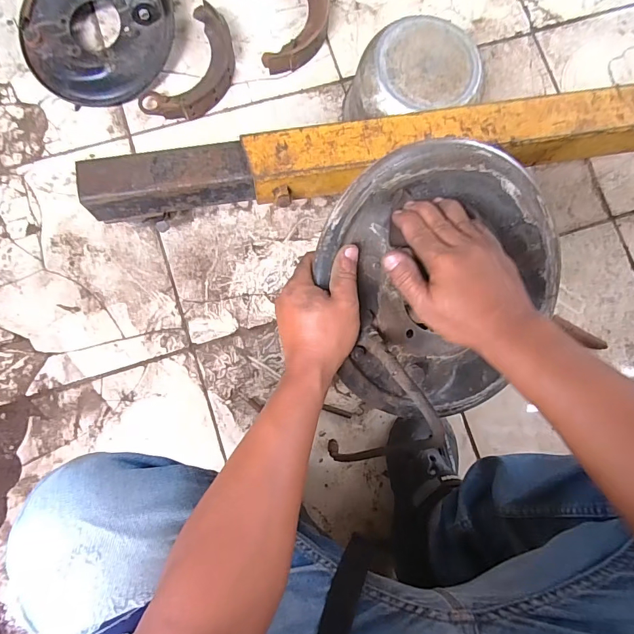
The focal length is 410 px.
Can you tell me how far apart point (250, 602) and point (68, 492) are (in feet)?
0.479

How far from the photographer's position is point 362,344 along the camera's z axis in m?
0.400

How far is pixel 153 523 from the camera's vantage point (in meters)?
0.281

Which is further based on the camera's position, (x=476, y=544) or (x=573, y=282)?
(x=573, y=282)

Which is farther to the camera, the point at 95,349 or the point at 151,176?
the point at 95,349

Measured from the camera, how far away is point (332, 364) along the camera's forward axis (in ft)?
1.138

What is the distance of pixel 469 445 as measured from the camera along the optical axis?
0.682 meters

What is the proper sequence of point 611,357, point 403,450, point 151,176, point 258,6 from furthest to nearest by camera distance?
1. point 258,6
2. point 611,357
3. point 403,450
4. point 151,176

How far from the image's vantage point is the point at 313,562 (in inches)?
12.90

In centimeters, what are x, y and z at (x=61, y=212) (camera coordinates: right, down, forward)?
(-44.1, -17.6, 71.2)

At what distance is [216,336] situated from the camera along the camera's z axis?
0.688 m

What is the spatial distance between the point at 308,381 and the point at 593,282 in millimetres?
676

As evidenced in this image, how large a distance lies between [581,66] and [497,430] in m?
0.717

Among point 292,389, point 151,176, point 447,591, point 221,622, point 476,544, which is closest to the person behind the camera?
point 221,622

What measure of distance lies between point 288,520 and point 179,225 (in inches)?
22.66

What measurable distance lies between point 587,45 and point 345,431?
87.0 centimetres

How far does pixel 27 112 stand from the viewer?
74.2cm

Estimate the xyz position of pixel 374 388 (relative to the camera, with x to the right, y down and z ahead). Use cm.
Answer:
(5.7, 7.5, 40.9)

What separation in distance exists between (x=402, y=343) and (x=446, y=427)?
0.980 ft

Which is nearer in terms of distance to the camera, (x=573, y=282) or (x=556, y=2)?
(x=573, y=282)

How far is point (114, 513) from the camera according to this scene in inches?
10.59

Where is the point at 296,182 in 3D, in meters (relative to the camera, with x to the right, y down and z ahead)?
(-0.030, -0.188, 0.604)

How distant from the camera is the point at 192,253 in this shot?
714mm
